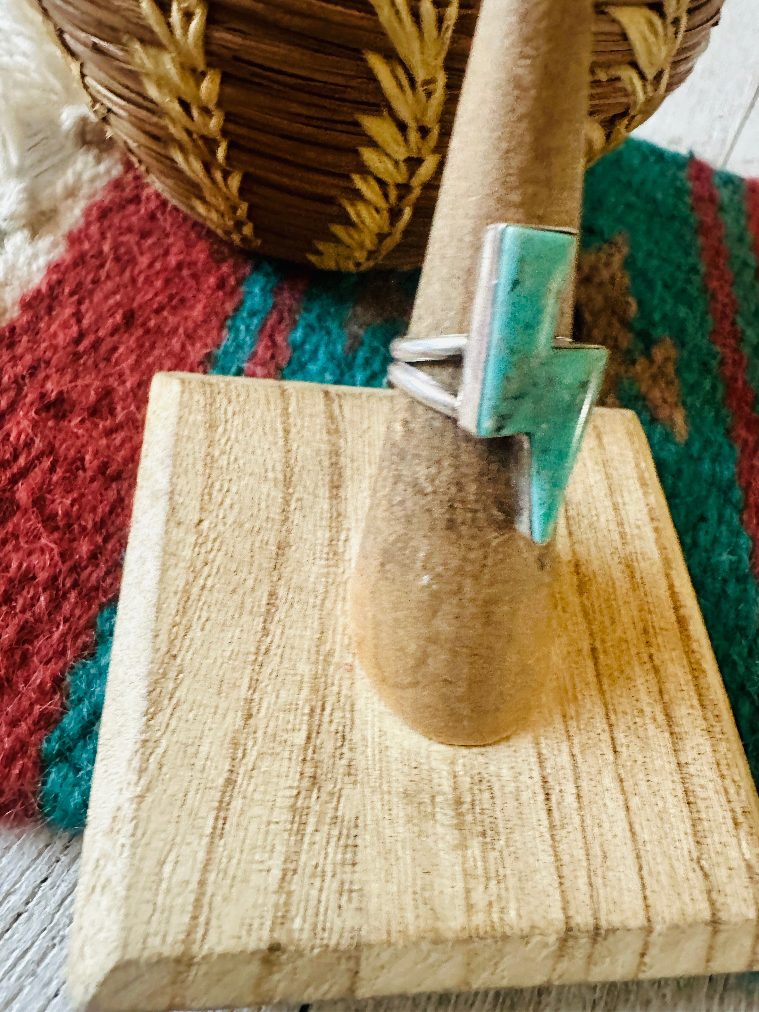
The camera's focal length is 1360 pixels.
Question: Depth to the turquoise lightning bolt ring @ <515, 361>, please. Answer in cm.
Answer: 13.2 cm.

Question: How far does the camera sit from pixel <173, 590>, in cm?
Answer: 16.0 cm.

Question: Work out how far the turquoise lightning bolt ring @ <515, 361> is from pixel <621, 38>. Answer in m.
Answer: 0.058 m.

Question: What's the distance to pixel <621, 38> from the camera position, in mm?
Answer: 167 mm.

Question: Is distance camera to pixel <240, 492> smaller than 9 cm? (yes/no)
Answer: No.

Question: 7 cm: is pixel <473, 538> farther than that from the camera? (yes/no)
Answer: Yes.

